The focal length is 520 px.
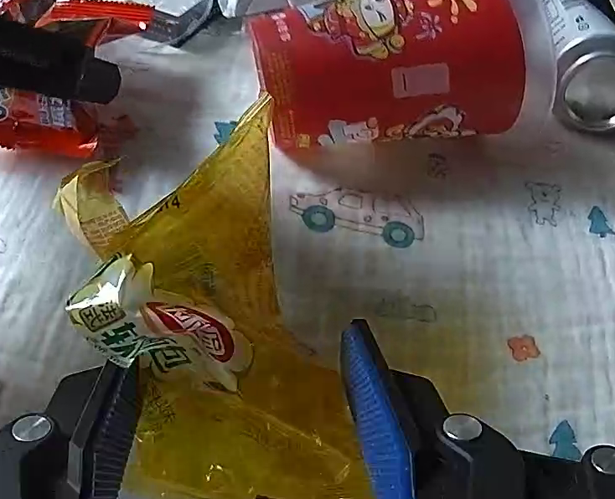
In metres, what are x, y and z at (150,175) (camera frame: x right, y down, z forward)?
(-0.066, -0.031, 0.210)

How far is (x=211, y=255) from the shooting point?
0.130 meters

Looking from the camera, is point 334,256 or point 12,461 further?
point 334,256

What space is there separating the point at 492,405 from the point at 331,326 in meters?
0.064

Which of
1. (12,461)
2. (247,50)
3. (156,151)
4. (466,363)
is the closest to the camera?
(12,461)

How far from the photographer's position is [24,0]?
0.592ft

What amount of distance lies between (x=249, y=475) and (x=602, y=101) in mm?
242

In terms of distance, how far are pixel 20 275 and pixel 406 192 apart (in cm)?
16.1

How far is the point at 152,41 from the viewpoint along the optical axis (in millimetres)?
268

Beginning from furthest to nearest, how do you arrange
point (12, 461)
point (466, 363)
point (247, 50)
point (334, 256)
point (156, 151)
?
point (247, 50) → point (156, 151) → point (334, 256) → point (466, 363) → point (12, 461)

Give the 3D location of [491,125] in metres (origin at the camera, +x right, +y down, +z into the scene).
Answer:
(0.078, -0.050, 0.203)

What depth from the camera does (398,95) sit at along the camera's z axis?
0.187 m

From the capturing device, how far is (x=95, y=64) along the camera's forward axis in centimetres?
18.8

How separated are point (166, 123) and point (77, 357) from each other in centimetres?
12.0

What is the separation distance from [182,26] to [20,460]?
0.818ft

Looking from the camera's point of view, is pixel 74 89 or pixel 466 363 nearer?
pixel 74 89

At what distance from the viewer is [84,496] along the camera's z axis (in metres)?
0.066

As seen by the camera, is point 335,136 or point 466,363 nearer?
point 466,363

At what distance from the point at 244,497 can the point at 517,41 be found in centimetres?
18.6

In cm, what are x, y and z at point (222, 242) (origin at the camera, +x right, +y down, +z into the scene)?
(-2.2, -0.2, 13.2)

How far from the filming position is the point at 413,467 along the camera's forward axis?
76mm

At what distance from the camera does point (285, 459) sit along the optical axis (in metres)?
0.131

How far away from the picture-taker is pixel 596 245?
8.30 inches
